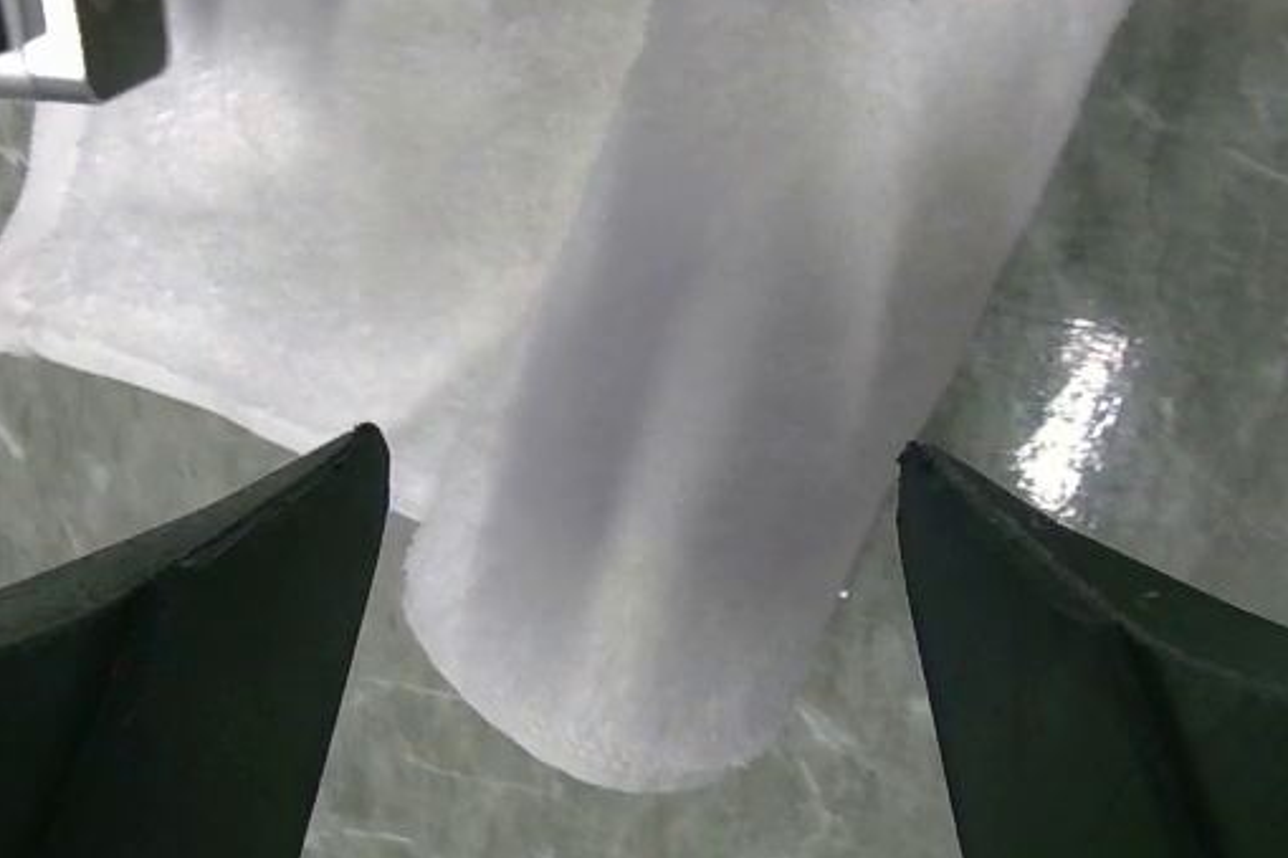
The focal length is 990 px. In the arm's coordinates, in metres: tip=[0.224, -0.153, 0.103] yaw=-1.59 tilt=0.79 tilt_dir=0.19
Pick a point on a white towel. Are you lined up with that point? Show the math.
White towel: pixel (484, 241)
Spot straight below the gripper: (703, 405)
Gap right in the image ~ -0.060 m
Gap up in the image ~ 0.032 m
Image right, in the arm's axes = (cos(yaw), sin(yaw)) = (cos(-1.59), sin(-1.59)) = (-0.019, -1.000)
Image up, in the arm's axes = (-sin(yaw), cos(yaw)) = (1.000, -0.019)
Move = gap right * image right + gap up * image up = -0.060 * (-0.019, -1.000) + 0.032 * (1.000, -0.019) = (0.033, 0.059) m
Goal = tip + move = (0.224, -0.153) + (0.033, 0.059) = (0.257, -0.094) m
Length of the move = sqrt(0.033**2 + 0.059**2) = 0.068 m
Lined up (within 0.02 m)? 0.068 >= 0.02, so no
